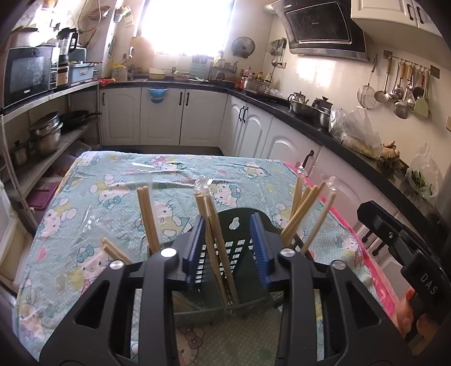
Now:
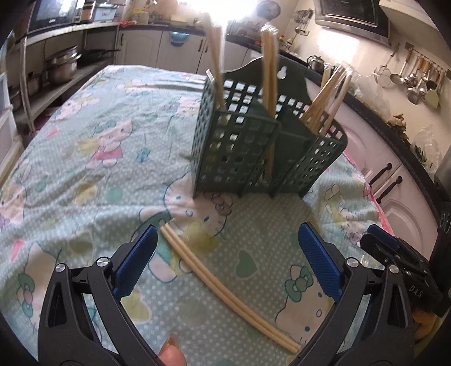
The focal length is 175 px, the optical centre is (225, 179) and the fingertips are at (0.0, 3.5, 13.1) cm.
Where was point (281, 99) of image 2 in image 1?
[240, 243]
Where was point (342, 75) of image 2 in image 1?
[322, 190]
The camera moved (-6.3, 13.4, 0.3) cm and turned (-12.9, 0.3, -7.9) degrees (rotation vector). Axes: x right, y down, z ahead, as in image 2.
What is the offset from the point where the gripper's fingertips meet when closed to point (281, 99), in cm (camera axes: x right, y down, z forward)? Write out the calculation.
Same point in image 1: (240, 243)
Lens distortion: too large to triangulate
Depth ≈ 19.8 cm
Right of the camera ≈ 7.2 cm
Down from the camera ≈ -10.3 cm
From the fingertips = (right, down, depth) − fingertips = (7.2, -10.3, 19.8) − (0.0, 3.5, 13.1) = (7.2, -13.8, 6.7) cm
Would closing now pinch that exact spot? no
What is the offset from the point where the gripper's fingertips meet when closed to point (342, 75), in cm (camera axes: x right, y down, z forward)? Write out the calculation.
Same point in image 1: (322, 190)
Lens distortion: too large to triangulate
Depth ≈ 17.0 cm
Right of the camera ≈ 16.5 cm
Down from the camera ≈ -14.7 cm
From the fingertips = (right, down, depth) − fingertips = (16.5, -14.7, 17.0) − (0.0, 3.5, 13.1) = (16.5, -18.2, 3.9) cm
Would closing now pinch that exact spot? no
